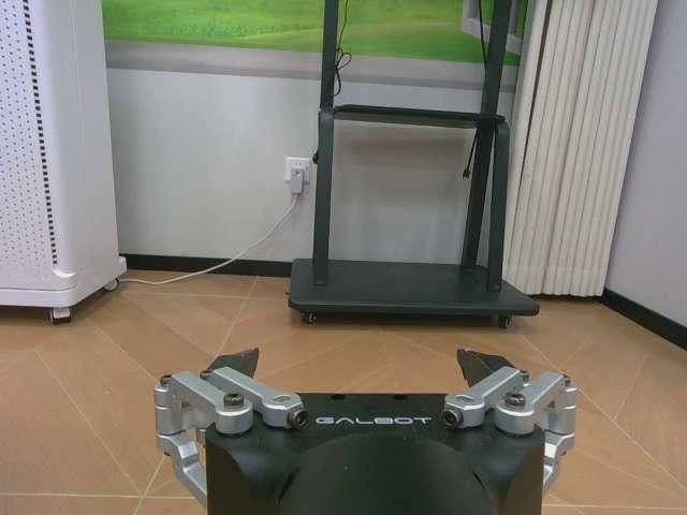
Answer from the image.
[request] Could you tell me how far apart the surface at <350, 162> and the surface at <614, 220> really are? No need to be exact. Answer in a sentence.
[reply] Taking depth into account, the surface at <350, 162> and the surface at <614, 220> are 0.9 meters apart.
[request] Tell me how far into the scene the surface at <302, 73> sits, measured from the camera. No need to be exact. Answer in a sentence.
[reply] From the look of it, the surface at <302, 73> is 1.4 meters from the camera.
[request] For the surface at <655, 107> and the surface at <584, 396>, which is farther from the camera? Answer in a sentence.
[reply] Of the surface at <655, 107> and the surface at <584, 396>, the camera is farther from the surface at <655, 107>.
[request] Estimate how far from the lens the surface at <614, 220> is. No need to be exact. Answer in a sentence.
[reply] In camera coordinates, the surface at <614, 220> has a depth of 1.4 meters.
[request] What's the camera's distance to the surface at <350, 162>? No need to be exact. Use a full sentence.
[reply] The distance from the camera to the surface at <350, 162> comes out to 1.5 meters.
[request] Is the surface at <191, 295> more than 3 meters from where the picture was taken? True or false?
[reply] false
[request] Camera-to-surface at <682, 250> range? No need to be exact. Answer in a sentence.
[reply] The z-distance from the camera to the surface at <682, 250> is 1.2 meters.
